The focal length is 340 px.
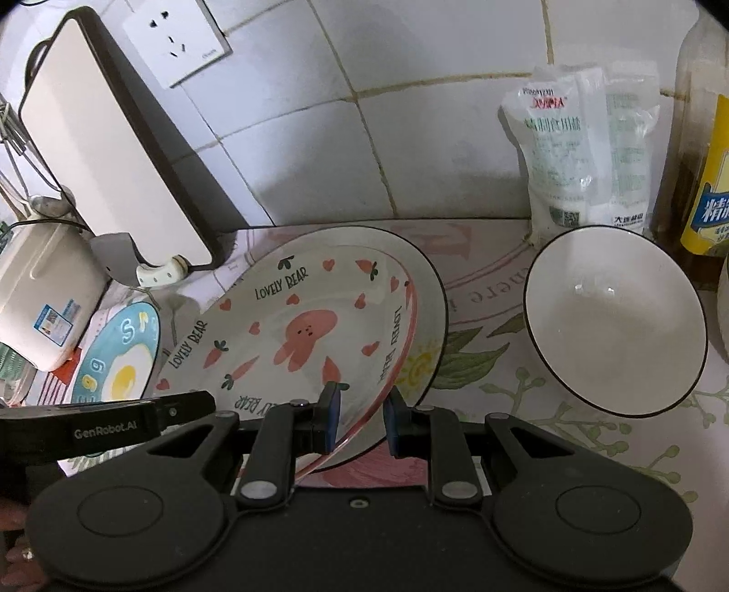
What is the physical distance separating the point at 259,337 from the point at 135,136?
0.806 feet

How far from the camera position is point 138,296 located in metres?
0.426

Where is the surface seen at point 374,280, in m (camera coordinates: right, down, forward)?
(0.009, -0.021, 0.205)

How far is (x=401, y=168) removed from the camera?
0.902ft

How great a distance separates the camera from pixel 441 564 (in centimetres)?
3.9

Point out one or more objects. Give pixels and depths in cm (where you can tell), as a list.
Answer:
- white ribbed bowl (615,319): 18.0 cm
- salt bag (583,150): 16.6 cm
- rice cooker (41,292)

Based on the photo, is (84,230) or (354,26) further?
(84,230)

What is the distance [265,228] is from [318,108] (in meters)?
0.172

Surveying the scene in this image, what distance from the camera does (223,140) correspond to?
0.288 m

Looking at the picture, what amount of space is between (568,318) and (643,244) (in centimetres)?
7.3

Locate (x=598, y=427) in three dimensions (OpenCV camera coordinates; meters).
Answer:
(0.148, 0.069, 0.162)

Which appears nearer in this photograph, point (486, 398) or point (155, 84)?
point (486, 398)

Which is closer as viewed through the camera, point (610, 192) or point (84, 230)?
point (610, 192)

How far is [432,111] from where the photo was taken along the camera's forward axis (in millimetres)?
220

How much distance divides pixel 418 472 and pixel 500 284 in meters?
0.149

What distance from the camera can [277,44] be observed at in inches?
7.52

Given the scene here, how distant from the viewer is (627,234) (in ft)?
0.524

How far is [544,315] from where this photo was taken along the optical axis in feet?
0.556
